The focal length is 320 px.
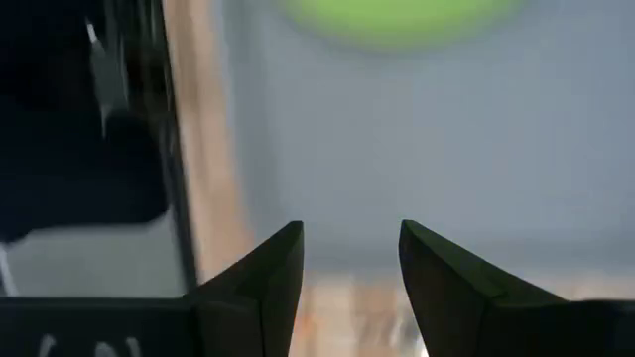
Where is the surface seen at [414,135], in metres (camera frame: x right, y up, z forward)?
(0.075, 0.035, 0.255)

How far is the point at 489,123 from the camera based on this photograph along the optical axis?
0.793ft

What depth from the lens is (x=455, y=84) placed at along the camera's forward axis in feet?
0.786

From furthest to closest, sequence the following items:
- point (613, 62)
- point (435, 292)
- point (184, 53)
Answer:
point (184, 53)
point (613, 62)
point (435, 292)

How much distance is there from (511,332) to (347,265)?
0.246 m

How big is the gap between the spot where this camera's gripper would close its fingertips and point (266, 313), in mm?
51

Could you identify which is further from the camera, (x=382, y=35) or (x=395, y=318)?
(x=395, y=318)

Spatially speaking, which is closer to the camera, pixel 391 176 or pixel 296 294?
pixel 296 294

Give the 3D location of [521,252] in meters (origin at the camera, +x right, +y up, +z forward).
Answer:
(0.162, -0.058, 0.255)

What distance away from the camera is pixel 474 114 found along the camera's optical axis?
242 millimetres

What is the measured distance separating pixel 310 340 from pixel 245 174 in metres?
0.181

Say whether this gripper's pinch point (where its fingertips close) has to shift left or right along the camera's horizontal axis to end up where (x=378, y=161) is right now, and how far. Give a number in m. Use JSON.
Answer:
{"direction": "right", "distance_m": 0.039}

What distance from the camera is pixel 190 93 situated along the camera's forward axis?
27.9 centimetres

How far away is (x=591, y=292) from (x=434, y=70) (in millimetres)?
216

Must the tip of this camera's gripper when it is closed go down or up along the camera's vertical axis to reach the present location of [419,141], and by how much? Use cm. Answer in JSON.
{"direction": "up", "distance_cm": 4.9}

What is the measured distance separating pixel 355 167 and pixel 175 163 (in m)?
0.167

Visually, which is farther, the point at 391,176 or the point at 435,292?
the point at 391,176

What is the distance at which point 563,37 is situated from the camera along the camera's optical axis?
0.219 metres

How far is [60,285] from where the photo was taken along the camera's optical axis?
1.222 feet

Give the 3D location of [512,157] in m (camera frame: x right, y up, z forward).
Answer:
(0.148, 0.018, 0.244)

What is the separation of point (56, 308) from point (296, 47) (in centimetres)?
25.1

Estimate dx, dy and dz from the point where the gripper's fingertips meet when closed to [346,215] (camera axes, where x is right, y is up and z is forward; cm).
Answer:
(1.4, -1.3, 17.3)

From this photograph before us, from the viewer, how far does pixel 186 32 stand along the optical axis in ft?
0.869

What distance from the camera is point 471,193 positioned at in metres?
0.256

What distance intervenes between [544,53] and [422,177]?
12.0cm

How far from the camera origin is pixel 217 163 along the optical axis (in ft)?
0.962

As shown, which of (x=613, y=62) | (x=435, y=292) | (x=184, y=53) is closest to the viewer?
(x=435, y=292)
